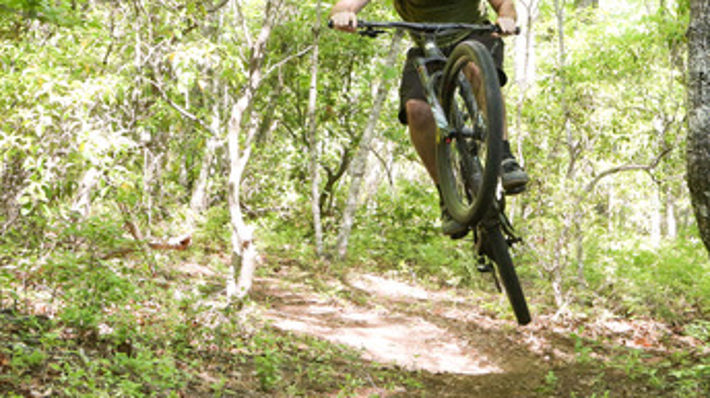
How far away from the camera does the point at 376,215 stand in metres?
17.7

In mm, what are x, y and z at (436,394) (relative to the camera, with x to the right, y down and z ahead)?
(678, 1597, 8472)

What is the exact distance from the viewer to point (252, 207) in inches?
681

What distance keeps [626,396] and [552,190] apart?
14.6 ft

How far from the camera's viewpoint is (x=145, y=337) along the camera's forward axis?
298 inches

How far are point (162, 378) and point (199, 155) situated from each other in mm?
7012

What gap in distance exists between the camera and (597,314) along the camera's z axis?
11.7 meters

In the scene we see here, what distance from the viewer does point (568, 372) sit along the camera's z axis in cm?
921

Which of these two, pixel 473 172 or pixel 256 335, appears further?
pixel 256 335

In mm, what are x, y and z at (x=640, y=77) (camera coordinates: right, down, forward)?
(3493, -1482, 12145)

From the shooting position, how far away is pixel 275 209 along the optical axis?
17089 mm

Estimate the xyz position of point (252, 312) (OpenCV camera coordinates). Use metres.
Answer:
(-0.90, 1.01, 9.37)

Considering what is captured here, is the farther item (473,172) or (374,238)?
(374,238)

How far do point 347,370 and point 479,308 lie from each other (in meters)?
4.10

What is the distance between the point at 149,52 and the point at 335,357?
308 cm

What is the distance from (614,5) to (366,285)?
1422 cm

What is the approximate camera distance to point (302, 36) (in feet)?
48.1

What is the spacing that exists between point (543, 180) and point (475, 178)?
6.55 metres

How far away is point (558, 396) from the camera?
8408 mm

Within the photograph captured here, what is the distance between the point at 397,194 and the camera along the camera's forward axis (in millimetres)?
19585

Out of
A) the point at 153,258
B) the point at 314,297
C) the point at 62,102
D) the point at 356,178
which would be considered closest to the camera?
the point at 62,102

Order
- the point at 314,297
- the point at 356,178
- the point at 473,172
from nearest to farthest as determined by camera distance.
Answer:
the point at 473,172, the point at 314,297, the point at 356,178

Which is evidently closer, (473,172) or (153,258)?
(473,172)
